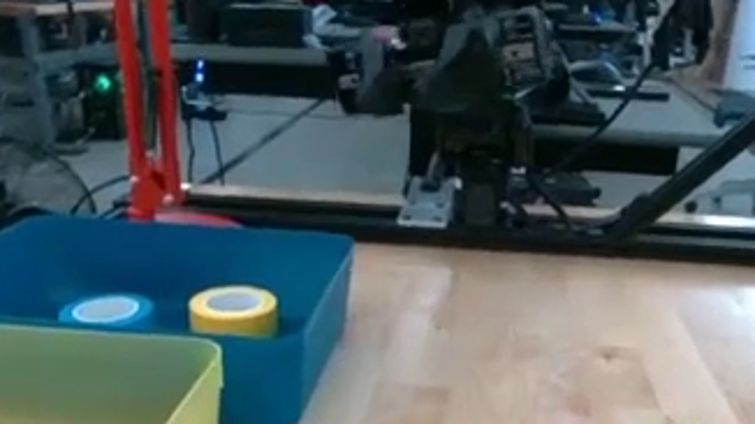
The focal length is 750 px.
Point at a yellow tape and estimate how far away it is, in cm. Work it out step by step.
Location: (232, 309)
Opposite edges: (191, 311), (276, 311)
Apparent span = 276 - 191 = 85 px
Real span ≈ 5.8 cm
Distance = focal length * real span / apparent span = 750 * 5.8 / 85 = 51.2 cm
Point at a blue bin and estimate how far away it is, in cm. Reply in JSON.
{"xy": [59, 260], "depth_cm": 58.2}
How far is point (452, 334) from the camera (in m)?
0.575
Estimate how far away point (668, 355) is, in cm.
55.8
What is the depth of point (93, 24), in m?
4.373
